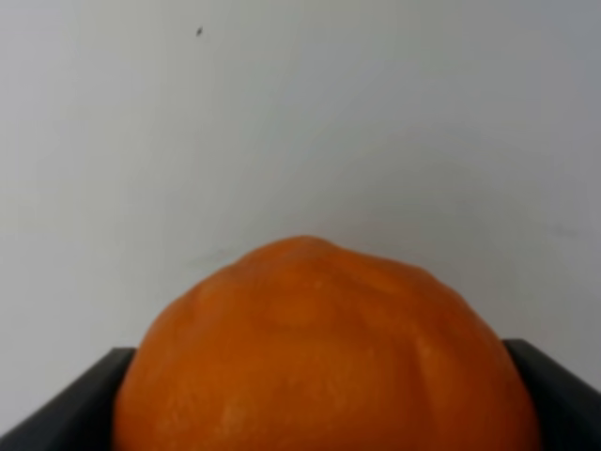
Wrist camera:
<question>Checking: how far is the spot at pixel 48,314 from my camera right now? A rough figure will do.</question>
<answer>Looks like 18 cm.</answer>
<question>Could you estimate how far the spot at pixel 110,150 is from the camera? A rough figure will do.</question>
<answer>18 cm from the camera.</answer>
<question>Quick check: how far is the spot at pixel 110,150 from the spot at pixel 48,314? A rough figure will do.</question>
<answer>About 6 cm apart.</answer>
